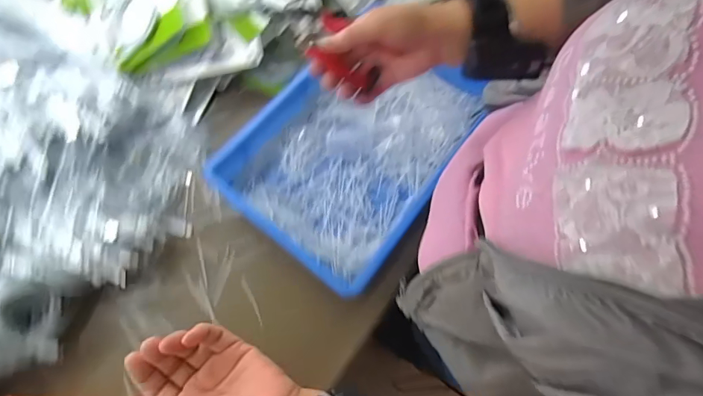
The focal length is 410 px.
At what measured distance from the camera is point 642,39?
8.22 inches

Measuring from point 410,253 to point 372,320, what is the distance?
9.9 centimetres

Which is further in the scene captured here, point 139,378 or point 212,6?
point 212,6

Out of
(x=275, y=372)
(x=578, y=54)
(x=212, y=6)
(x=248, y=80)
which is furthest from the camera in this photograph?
(x=248, y=80)

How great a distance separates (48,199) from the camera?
1.496ft

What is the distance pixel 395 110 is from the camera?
0.599 meters

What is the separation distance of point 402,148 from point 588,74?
1.181ft

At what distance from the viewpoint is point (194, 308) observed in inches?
21.12

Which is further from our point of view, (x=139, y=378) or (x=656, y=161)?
(x=139, y=378)

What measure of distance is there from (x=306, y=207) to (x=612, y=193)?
0.409 metres

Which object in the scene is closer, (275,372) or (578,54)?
(578,54)

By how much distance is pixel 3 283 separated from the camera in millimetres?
442

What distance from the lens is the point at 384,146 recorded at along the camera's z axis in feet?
1.916

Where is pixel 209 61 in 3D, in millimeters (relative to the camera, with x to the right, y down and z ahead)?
(-193, -186, 550)

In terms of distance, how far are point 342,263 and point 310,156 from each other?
15.5 centimetres

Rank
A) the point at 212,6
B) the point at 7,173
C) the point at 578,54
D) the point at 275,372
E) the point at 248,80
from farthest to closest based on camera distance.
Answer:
the point at 248,80, the point at 212,6, the point at 7,173, the point at 275,372, the point at 578,54

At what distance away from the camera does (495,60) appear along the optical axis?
1.138ft

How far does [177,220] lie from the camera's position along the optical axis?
0.551 meters

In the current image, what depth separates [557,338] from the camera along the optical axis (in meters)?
0.209

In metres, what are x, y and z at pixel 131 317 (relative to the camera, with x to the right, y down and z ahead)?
(-0.265, 0.142, 0.512)

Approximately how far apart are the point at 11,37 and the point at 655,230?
0.641 m

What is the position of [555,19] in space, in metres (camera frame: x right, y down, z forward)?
(0.189, -0.165, 0.373)

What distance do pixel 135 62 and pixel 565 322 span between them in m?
0.560
